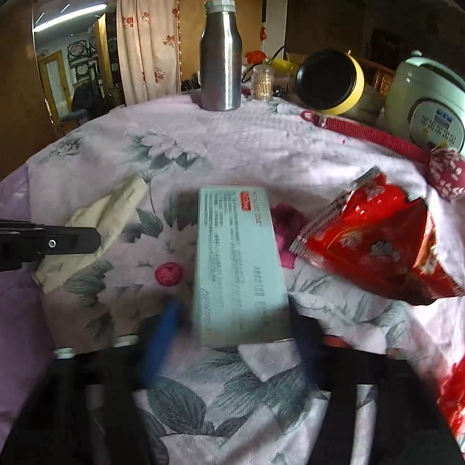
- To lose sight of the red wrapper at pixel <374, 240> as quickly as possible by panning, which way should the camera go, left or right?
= left
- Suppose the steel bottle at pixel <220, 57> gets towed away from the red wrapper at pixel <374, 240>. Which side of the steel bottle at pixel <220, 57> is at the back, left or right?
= right
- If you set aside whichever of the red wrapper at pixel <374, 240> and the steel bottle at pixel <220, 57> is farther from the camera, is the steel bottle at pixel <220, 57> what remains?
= no
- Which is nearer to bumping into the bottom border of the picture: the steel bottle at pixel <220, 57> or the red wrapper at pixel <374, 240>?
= the red wrapper
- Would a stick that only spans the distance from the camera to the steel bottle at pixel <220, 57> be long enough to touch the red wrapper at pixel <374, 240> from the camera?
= yes
